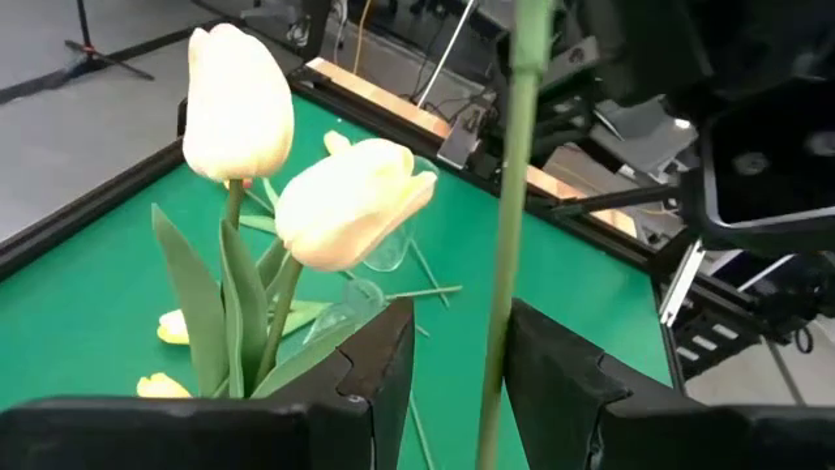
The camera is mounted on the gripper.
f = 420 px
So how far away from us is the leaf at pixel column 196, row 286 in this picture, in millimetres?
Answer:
140
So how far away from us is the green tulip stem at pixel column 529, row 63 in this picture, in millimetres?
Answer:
80
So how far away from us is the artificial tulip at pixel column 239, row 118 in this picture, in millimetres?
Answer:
123
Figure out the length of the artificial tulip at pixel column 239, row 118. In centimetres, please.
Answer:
4.4
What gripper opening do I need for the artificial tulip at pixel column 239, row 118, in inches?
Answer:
1.2
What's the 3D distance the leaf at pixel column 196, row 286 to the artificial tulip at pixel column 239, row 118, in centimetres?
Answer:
5.8
